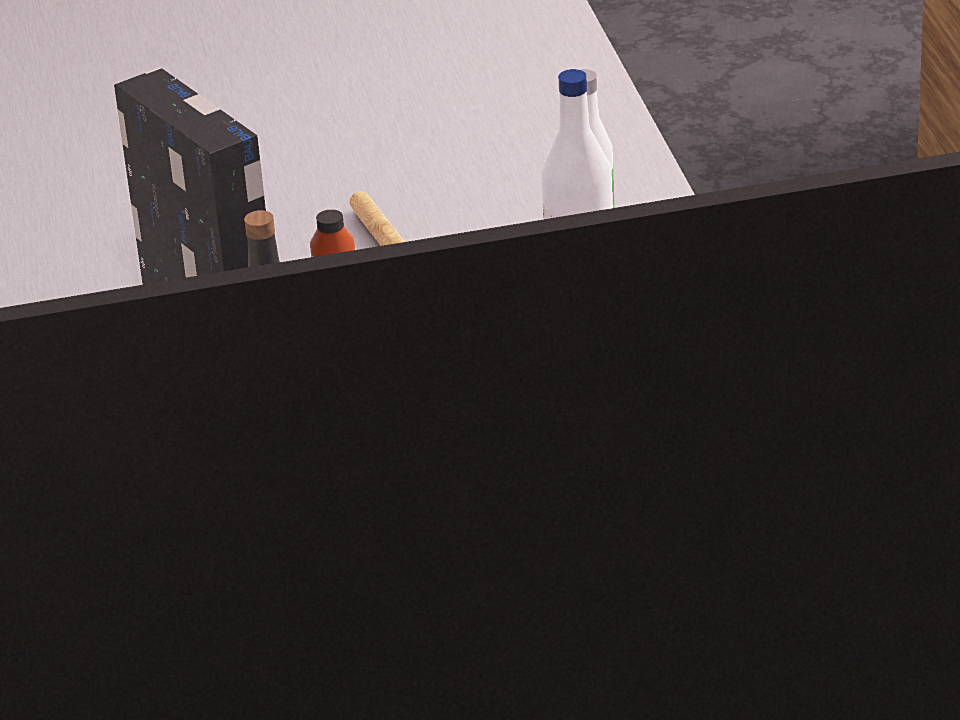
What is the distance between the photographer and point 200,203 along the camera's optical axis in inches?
119.92

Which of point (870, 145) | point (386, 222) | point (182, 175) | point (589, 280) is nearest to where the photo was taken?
point (589, 280)

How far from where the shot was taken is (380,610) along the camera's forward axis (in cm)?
248.6

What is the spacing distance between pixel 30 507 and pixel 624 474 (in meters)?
0.50

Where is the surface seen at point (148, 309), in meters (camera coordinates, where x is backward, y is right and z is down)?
(-2.270, -0.260, -0.040)

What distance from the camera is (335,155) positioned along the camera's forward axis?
3537mm

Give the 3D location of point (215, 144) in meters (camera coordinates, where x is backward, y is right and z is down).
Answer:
(-2.996, -0.274, -0.223)

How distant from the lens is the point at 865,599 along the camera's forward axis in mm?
2601

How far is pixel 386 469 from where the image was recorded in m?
2.40

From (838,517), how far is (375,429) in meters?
0.44

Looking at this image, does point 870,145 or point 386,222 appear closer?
point 386,222

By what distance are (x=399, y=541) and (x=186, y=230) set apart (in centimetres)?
75.7

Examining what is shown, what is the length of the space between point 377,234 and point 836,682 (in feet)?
3.07

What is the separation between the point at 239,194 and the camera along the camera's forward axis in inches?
119.25

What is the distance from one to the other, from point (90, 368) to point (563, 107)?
91.0cm

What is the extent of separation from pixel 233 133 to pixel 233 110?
2.095ft

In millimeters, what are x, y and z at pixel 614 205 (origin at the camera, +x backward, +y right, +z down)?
(-3286, 153, -176)

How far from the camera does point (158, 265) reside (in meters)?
3.20

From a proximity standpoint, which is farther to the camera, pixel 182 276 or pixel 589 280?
pixel 182 276

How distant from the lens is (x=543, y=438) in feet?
7.95

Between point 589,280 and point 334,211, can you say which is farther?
point 334,211

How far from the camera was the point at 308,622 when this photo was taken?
2.48m

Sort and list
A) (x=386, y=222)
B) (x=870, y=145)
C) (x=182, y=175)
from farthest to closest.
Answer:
(x=870, y=145) → (x=386, y=222) → (x=182, y=175)
